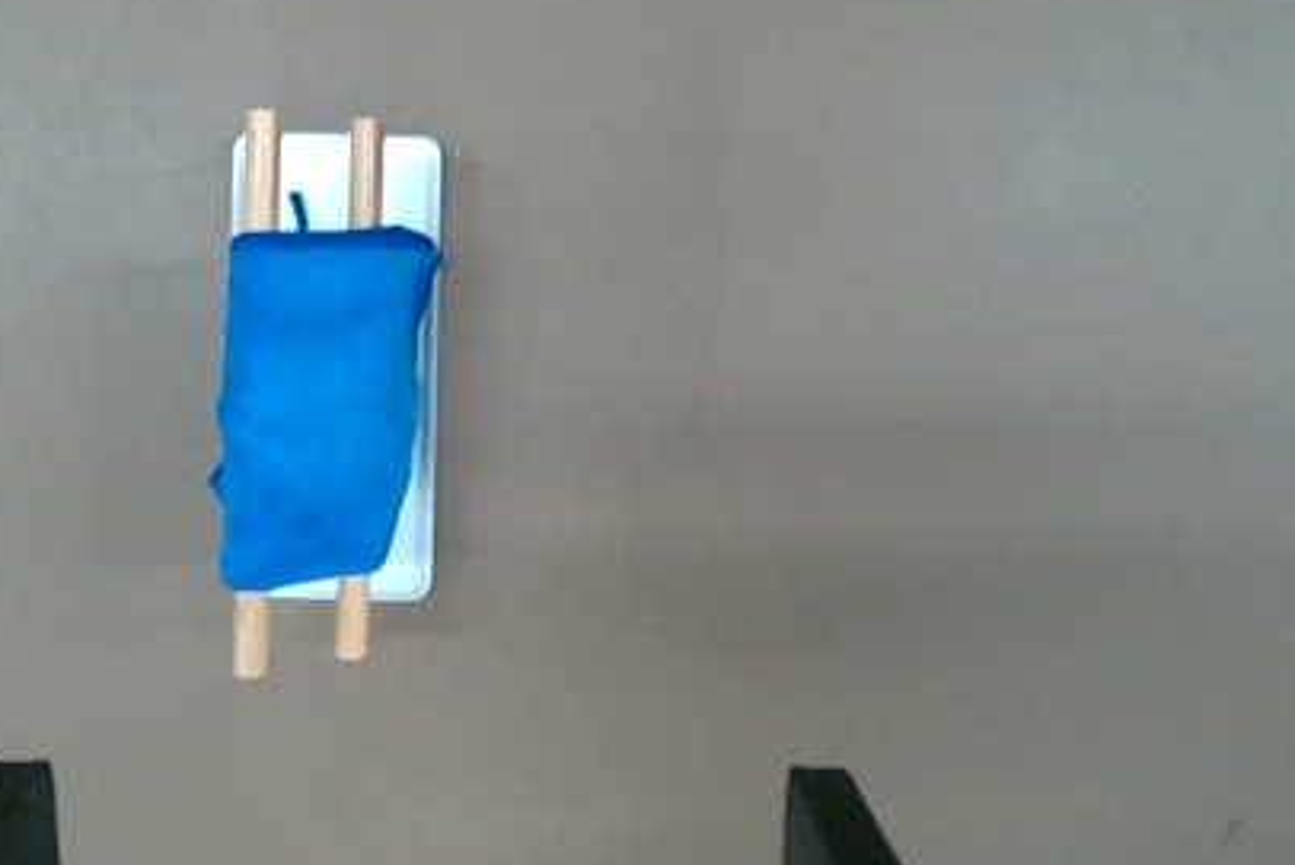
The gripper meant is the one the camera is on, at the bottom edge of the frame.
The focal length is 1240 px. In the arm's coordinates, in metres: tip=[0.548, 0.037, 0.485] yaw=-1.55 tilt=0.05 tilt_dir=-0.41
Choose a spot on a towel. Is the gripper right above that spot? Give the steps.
Towel: pixel (314, 410)
Going straight down, the gripper lands at: (461, 455)
Offset right in the picture ≈ -0.059 m
Offset up in the picture ≈ 0.034 m
Picture right, in the arm's axes = (cos(yaw), sin(yaw)) = (cos(-1.55), sin(-1.55)) = (0.021, -1.000)
Picture up, in the arm's axes = (-sin(yaw), cos(yaw)) = (1.000, 0.021)
Move = offset right × picture right + offset up × picture up = -0.059 × (0.021, -1.000) + 0.034 × (1.000, 0.021) = (0.033, 0.060) m
New position = tip + move = (0.548, 0.037) + (0.033, 0.060) = (0.581, 0.097) m
Length of the move = √(0.033² + 0.060²) = 0.068 m
Lined up (within 0.02 m)? 0.068 ≥ 0.02, so no
